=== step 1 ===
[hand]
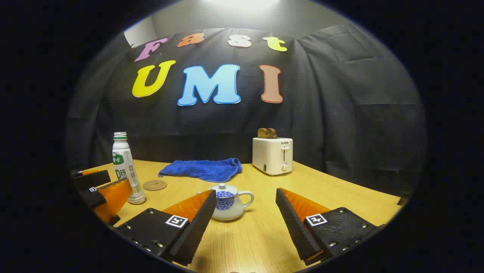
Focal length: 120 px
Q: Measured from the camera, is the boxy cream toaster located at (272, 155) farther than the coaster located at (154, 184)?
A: Yep
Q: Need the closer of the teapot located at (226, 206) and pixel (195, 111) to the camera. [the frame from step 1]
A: The teapot located at (226, 206)
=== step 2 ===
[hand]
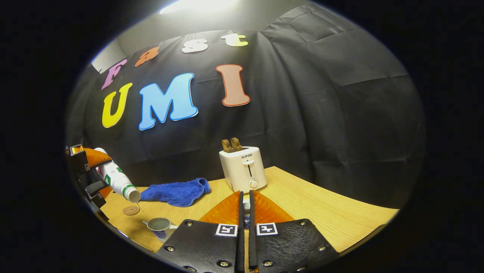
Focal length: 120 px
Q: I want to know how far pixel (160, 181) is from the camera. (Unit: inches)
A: Roughly 20.9 inches
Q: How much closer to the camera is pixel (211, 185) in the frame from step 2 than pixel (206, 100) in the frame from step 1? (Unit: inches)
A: 4.1 inches
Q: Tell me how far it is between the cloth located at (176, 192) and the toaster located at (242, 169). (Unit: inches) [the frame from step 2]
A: Roughly 12.4 inches
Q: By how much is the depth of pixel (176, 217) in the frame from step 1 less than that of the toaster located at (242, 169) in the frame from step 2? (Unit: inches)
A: 12.3 inches
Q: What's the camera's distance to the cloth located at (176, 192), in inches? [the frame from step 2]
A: Roughly 16.2 inches
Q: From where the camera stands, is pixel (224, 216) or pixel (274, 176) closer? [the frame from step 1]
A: Pixel (224, 216)
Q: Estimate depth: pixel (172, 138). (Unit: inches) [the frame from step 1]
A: Roughly 24.4 inches
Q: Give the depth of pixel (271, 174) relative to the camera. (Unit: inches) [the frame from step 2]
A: Roughly 21.2 inches
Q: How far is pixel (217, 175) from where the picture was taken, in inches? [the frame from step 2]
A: Roughly 24.1 inches
